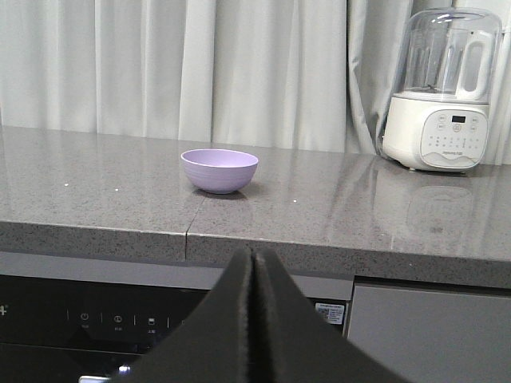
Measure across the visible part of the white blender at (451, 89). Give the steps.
Real size ~ 23.3 cm
Edges: (395, 82), (489, 94)
Size in pixels = sqrt((489 - 395)**2 + (94 - 82)**2) = 95 px
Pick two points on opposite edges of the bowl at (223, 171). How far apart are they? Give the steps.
Real size ~ 11.7 cm
Edges: (184, 171), (255, 171)
Size in pixels = 255 - 184 = 71 px
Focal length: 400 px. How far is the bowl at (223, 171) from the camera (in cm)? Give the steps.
Depth = focal length * real size / size in pixels = 400 * 11.7 / 71 = 65.9 cm
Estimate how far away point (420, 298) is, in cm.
54.2
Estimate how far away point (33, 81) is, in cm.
112.9
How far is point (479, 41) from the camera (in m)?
0.890
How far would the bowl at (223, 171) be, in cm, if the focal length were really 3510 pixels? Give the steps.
Depth = focal length * real size / size in pixels = 3510 * 11.7 / 71 = 578.4 cm
